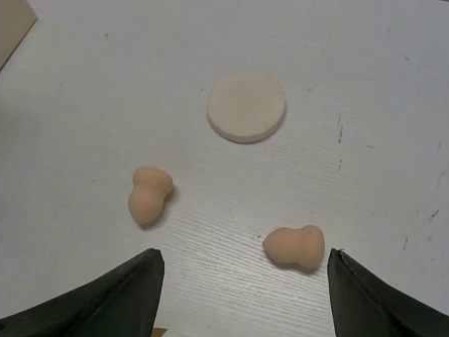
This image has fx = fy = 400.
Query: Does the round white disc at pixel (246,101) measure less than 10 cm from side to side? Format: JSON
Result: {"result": true}
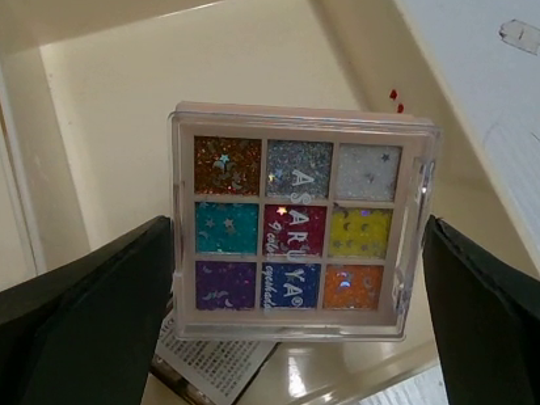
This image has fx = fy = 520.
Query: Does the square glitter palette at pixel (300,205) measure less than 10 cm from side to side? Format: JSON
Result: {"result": true}
